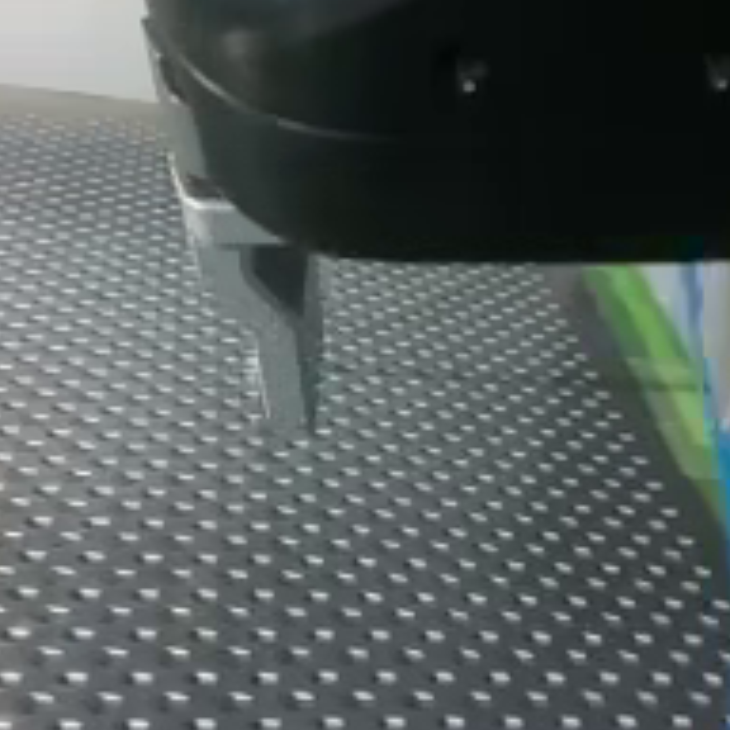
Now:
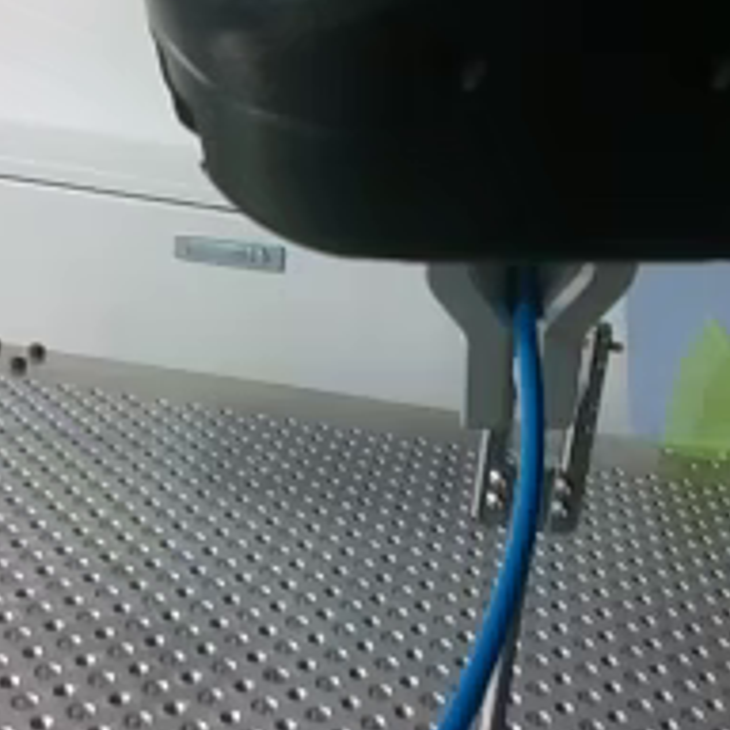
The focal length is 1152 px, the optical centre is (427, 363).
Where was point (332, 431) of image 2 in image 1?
[100, 126]
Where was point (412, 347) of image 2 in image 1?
[137, 56]
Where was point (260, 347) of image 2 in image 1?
out of view
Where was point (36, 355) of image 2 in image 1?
out of view
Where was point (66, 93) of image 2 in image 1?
out of view
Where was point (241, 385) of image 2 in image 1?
[6, 90]
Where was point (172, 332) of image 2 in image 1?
out of view
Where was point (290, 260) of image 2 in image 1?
out of view
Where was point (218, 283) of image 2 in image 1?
out of view
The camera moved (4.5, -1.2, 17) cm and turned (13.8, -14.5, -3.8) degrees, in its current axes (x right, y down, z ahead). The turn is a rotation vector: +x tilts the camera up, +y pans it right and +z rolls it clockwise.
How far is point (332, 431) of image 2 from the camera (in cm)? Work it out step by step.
In image 1: (100, 126)
Lens distortion: small
Corrected for the turn = (100, 126) rotated by (-13.8, 14.5, 3.8) degrees = (411, 401)
Parallax in x = 411 − 332 = 79 px
Pixels from centre = 411 − 427 = -16 px
Depth = (focal length × move right − pixels from centre × move ahead) ÷ parallax = (1152 × 4.5 − (-16) × 17) ÷ 79 = (5184 − (-272)) ÷ 79 = 5456 ÷ 79 = 69.1 cm
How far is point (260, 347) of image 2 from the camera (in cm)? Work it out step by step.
In image 1: out of view, so can't triangulate
Estimated depth ≈ 120.8 cm
